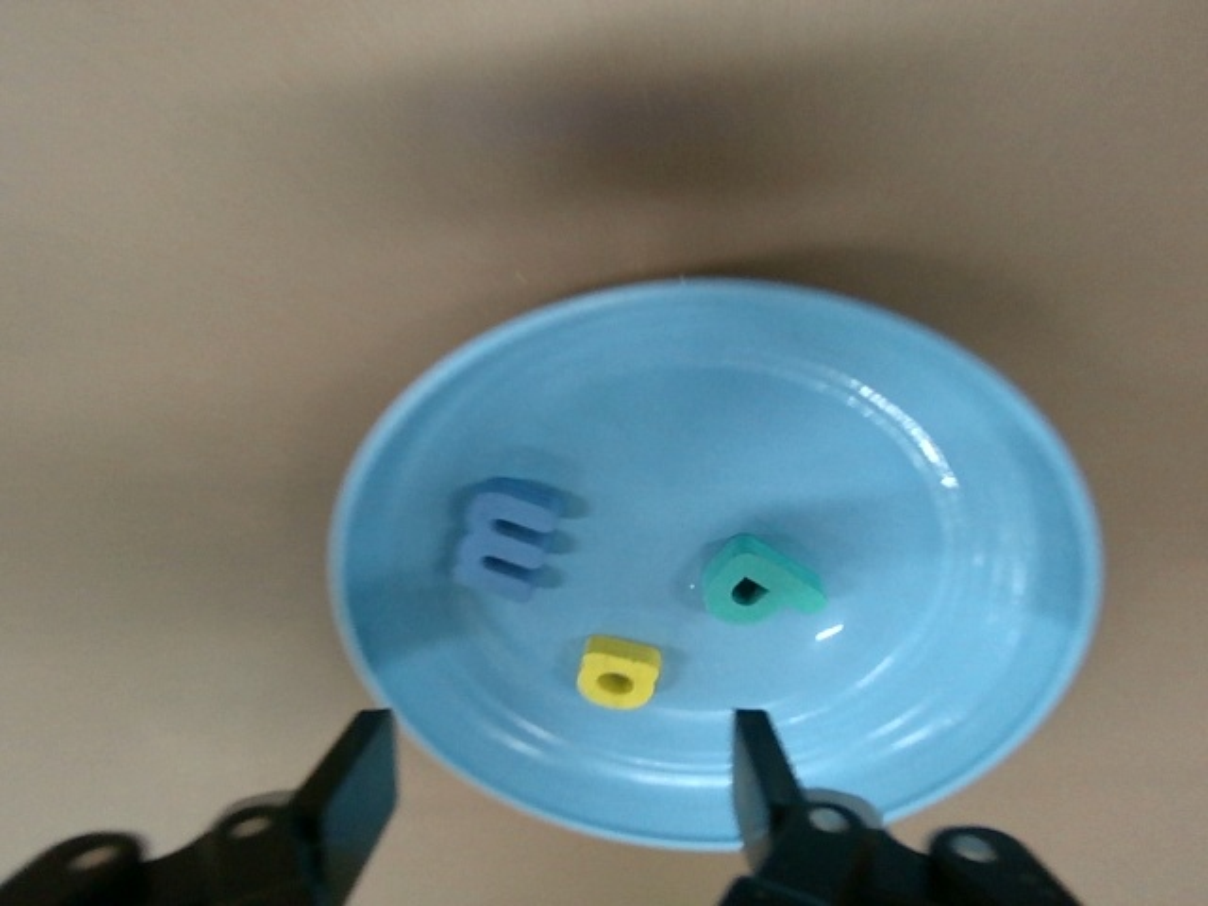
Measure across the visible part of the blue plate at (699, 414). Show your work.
Actual size ≈ 19.0 cm
Opposite edges: (340, 627), (1087, 494)
Apparent size = √((1087 − 340)² + (627 − 494)²) = 759 px
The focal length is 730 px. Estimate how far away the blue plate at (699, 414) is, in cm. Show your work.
Distance from the camera = focal length × actual size ÷ apparent size = 730 × 19.0 ÷ 759 = 18.3 cm
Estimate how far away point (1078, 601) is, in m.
0.182
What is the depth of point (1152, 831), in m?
0.263
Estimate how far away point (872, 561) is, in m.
0.201
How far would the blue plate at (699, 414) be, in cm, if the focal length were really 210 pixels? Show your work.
Distance from the camera = focal length × actual size ÷ apparent size = 210 × 19.0 ÷ 759 = 5.3 cm
